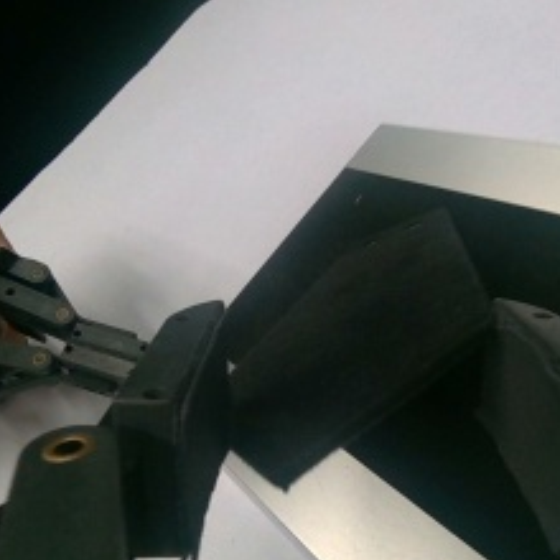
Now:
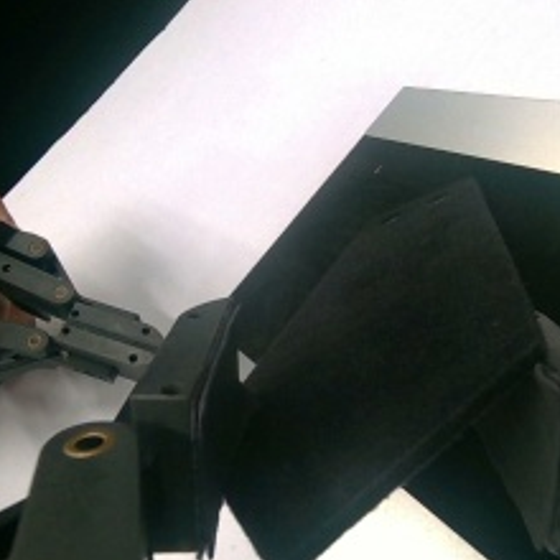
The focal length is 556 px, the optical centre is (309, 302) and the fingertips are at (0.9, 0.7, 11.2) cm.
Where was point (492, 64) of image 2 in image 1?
[459, 106]
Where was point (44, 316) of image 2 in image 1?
[39, 337]
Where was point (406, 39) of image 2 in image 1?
[381, 80]
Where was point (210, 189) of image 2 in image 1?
[198, 217]
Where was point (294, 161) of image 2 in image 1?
[279, 191]
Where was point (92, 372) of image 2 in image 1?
[93, 388]
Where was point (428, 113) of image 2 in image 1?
[404, 148]
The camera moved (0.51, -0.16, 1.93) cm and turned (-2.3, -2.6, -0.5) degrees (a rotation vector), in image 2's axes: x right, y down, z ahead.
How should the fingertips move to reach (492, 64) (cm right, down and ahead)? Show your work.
Match in image 1: (459, 106)
Lens distortion: small
Without the rotation = (459, 106) rotated by (2.3, 2.6, 0.5) degrees = (491, 79)
Parallax in y = 79 - 64 = 15 px
Pixels from centre = 79 - 302 = -223 px
Depth = (focal length · move down - pixels from centre · move ahead) / parallax = (556 · (-0.16) - (-223) · 1.93) / 15 = (-88.96 - (-430.39)) / 15 = 341.43 / 15 = 22.8 cm
Right of the camera = (x - centre x) · depth / focal length = (492 - 309) · 22.8 / 556 = 7.5 cm
Down from the camera = (y - centre y) · depth / focal length = (64 - 302) · 22.8 / 556 = -9.8 cm
Offset = (right, down, depth) - fingertips = (7.5, -9.8, 22.8) - (0.9, 0.7, 11.2) = (6.6, -10.5, 11.6) cm
Between the fingers? no
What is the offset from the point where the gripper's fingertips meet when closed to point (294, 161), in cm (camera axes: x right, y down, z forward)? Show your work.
Match in image 1: (279, 191)
Lens distortion: small, but the point shifts too little to triangulate reliably
Depth ≈ 25.7 cm
Right of the camera = (x - centre x) · depth / focal length = (294 - 309) · 25.7 / 556 = -0.7 cm
Down from the camera = (y - centre y) · depth / focal length = (161 - 302) · 25.7 / 556 = -6.5 cm
Offset = (right, down, depth) - fingertips = (-0.7, -6.5, 25.7) - (0.9, 0.7, 11.2) = (-1.6, -7.2, 14.5) cm
Between the fingers? no
